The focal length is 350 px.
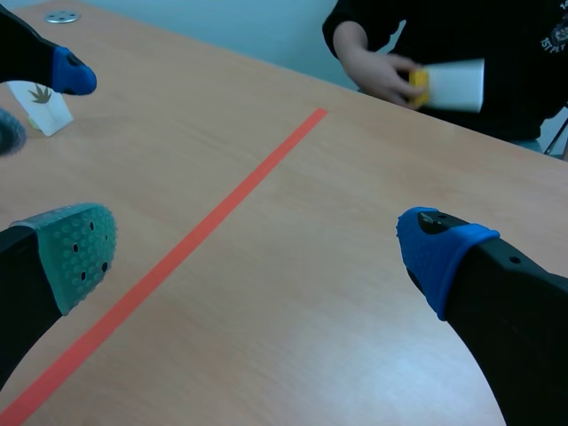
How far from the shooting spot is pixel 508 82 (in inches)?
26.76

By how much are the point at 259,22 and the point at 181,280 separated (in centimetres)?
83.6

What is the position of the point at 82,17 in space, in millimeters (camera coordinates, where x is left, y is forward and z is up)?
(477, 791, 449)

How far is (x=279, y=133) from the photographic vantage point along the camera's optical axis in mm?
549

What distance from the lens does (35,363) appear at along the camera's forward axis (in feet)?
0.992

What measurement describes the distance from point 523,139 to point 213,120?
0.665 metres

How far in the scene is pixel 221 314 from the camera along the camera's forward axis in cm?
34.7

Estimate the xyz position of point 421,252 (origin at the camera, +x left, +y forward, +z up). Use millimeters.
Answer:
(-38, 101, -12)

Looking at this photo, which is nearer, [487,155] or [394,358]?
[394,358]

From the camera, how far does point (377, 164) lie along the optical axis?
0.517m

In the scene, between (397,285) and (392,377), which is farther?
(397,285)

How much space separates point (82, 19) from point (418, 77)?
0.754m

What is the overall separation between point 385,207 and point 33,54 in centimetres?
39.1

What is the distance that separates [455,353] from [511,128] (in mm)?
592

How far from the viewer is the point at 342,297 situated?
369 mm

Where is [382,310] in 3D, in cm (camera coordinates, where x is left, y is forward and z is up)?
(-9.8, 36.3, -10.4)

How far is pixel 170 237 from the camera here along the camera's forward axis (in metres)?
0.404

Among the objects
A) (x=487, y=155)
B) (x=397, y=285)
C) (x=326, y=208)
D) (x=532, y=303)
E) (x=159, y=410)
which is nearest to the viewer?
(x=532, y=303)

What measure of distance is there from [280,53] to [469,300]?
3.481ft

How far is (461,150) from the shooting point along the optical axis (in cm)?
55.4

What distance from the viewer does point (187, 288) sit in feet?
1.187

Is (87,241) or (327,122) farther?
(327,122)

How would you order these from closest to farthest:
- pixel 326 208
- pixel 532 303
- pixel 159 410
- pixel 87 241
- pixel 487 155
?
pixel 532 303 → pixel 87 241 → pixel 159 410 → pixel 326 208 → pixel 487 155
